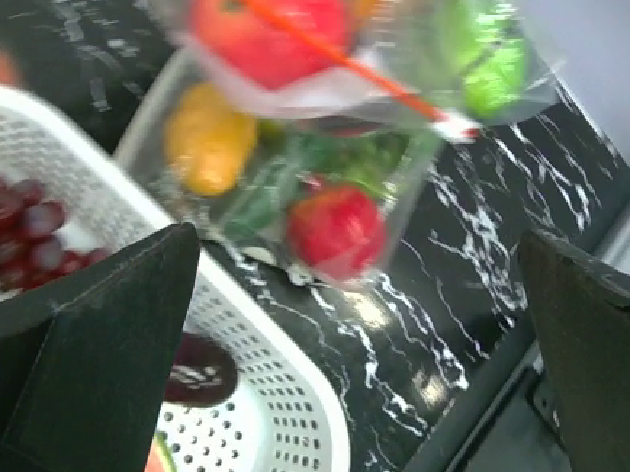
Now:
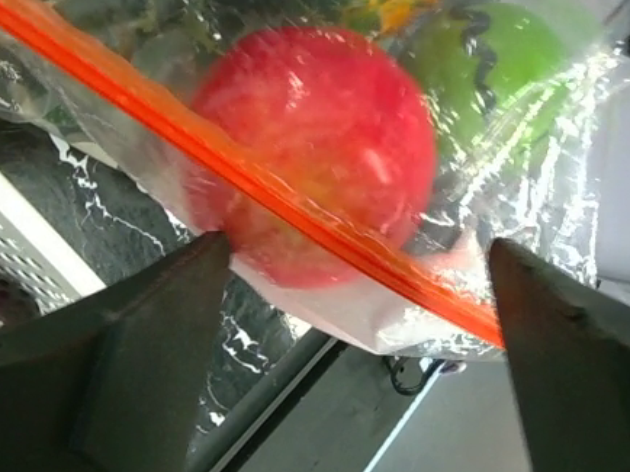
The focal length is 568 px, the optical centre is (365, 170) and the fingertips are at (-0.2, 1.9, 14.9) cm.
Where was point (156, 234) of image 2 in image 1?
[312, 316]
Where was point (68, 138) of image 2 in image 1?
[242, 250]
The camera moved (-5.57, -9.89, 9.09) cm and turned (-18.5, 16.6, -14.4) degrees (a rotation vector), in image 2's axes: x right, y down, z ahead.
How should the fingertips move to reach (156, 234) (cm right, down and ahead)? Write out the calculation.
Same point in image 1: (312, 316)
Lens distortion: small
With the camera's turn undone = (312, 316) rotated by (18.5, -16.6, 14.4) degrees = (127, 94)
Disparity in y = 94 - 234 = -140 px
Pixels from centre = 94 - 170 = -76 px
Depth = (focal length · move down - pixels from centre · move ahead) / disparity = (568 · (-9.89) - (-76) · 9.09) / (-140) = (-5617.52 - (-690.84)) / (-140) = -4926.68 / (-140) = 35.2 cm
Right of the camera = (x - centre x) · depth / focal length = (156 - 365) · 35.2 / 568 = -13.0 cm
Down from the camera = (y - centre y) · depth / focal length = (234 - 170) · 35.2 / 568 = 4.0 cm
Offset = (right, down, depth) - fingertips = (-13.0, 4.0, 35.2) - (-0.2, 1.9, 14.9) = (-12.8, 2.1, 20.3) cm
If I closed now, would that point be between the fingertips? no
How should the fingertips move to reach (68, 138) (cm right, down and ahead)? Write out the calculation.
Same point in image 1: (242, 250)
Lens distortion: small
With the camera's turn undone = (242, 250) rotated by (18.5, -16.6, 14.4) degrees = (55, 3)
Disparity in y = 3 - 138 = -135 px
Pixels from centre = 3 - 170 = -167 px
Depth = (focal length · move down - pixels from centre · move ahead) / disparity = (568 · (-9.89) - (-167) · 9.09) / (-135) = (-5617.52 - (-1518.03)) / (-135) = -4099.49 / (-135) = 30.4 cm
Right of the camera = (x - centre x) · depth / focal length = (68 - 365) · 30.4 / 568 = -15.9 cm
Down from the camera = (y - centre y) · depth / focal length = (138 - 170) · 30.4 / 568 = -1.7 cm
Offset = (right, down, depth) - fingertips = (-15.9, -1.7, 30.4) - (-0.2, 1.9, 14.9) = (-15.7, -3.6, 15.5) cm
If I closed now, would that point be between the fingertips? no
